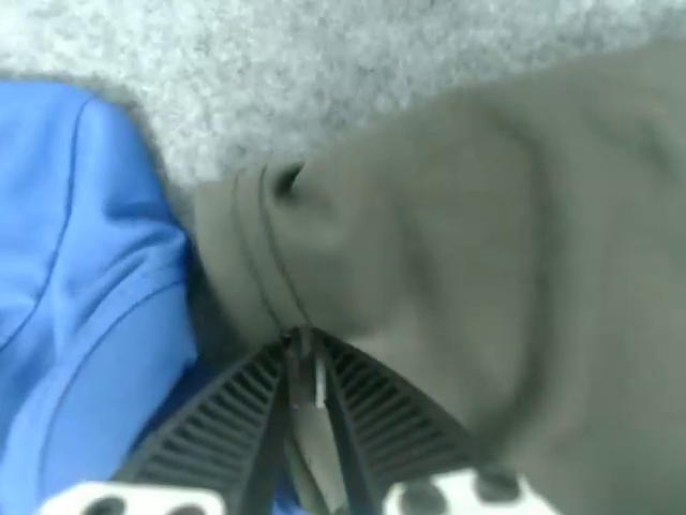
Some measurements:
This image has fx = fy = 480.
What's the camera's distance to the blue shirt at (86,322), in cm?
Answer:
11.7
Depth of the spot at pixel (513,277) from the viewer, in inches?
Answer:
4.8
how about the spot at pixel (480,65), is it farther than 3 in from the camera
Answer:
yes
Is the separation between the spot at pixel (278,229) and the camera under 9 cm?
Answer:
no
